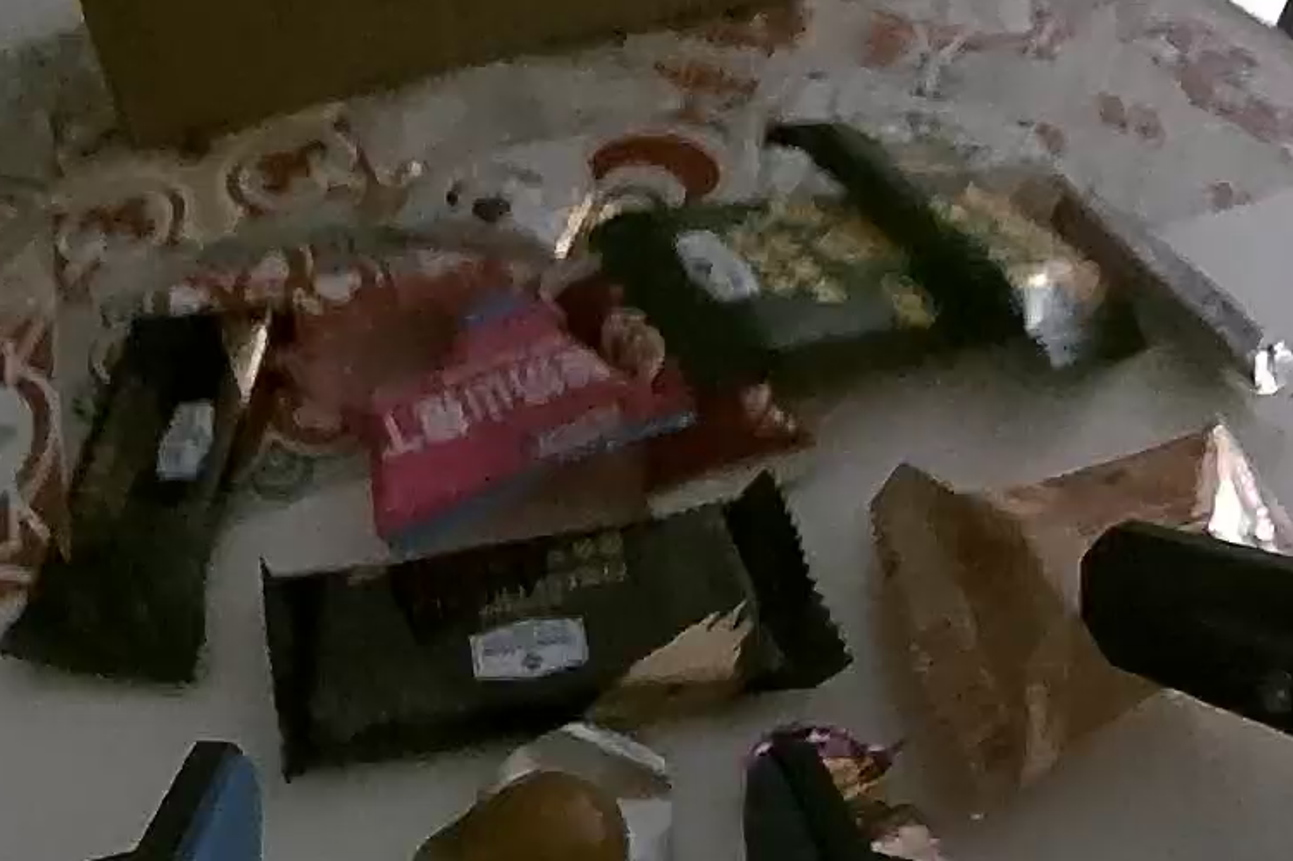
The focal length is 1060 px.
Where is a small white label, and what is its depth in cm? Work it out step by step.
Position in the image: (541, 634)
Endpoints: (471, 656), (586, 642)
Size in the image = √((586 - 471)² + (656 - 642)²) = 116 px
Real size ≈ 1.8 cm
Depth = focal length · real size / size in the image = 1060 · 1.8 / 116 = 16.4 cm
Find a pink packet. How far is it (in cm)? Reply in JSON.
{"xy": [515, 427], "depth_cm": 18.2}
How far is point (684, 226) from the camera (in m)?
0.206
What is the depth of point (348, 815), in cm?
16.0
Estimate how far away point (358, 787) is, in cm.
16.3
